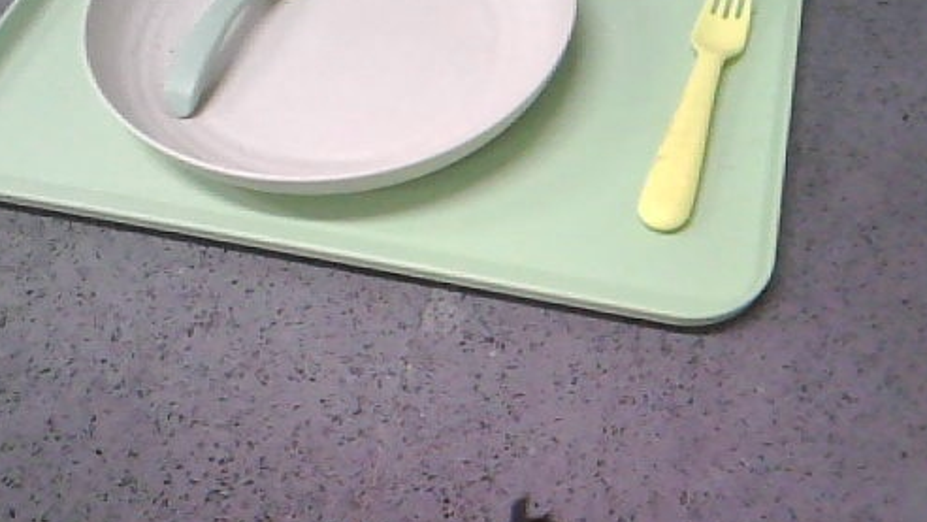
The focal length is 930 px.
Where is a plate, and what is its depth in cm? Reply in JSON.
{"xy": [422, 29], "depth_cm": 45.4}
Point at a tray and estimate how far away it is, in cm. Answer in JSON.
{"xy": [530, 217], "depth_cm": 39.1}
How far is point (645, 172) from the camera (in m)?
0.40
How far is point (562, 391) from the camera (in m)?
0.35
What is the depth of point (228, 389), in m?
0.35
